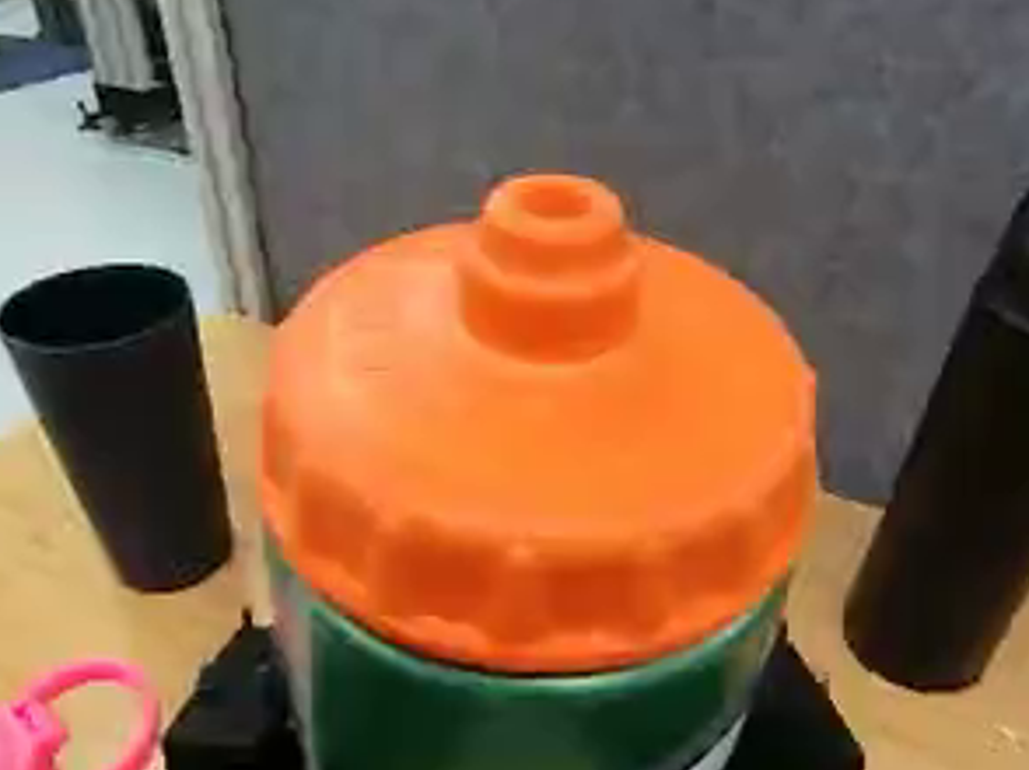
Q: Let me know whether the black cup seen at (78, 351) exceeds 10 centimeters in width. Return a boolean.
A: false
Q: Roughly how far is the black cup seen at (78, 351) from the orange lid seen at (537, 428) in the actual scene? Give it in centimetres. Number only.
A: 35.9
